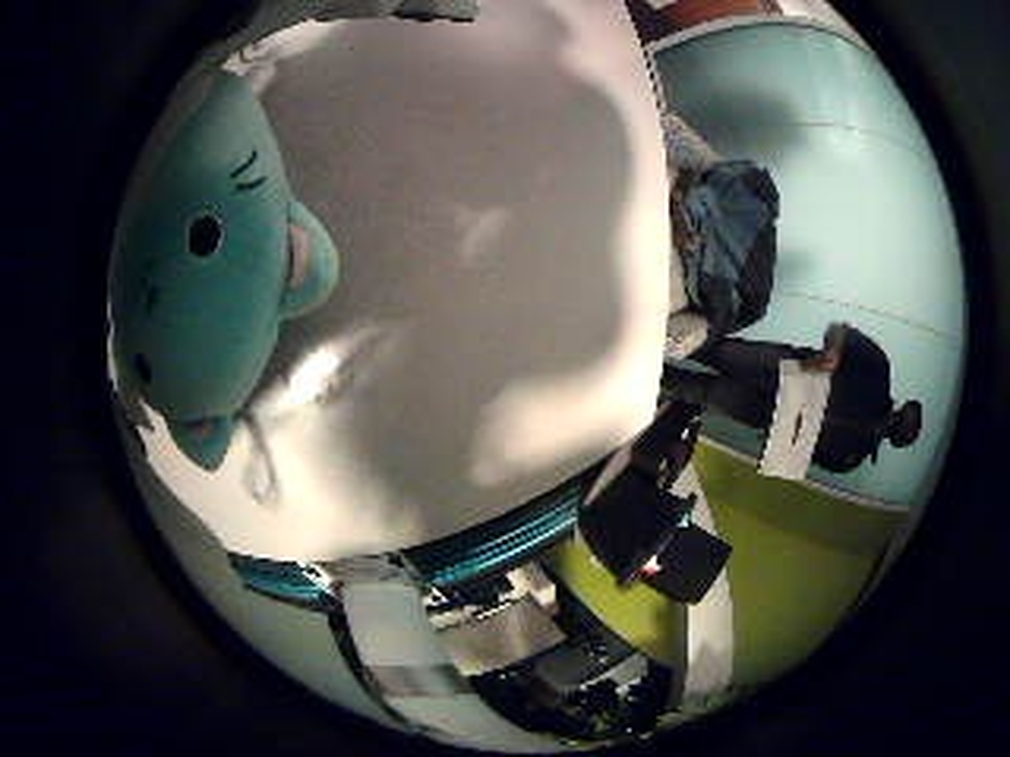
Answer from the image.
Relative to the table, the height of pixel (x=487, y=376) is 0.0cm.
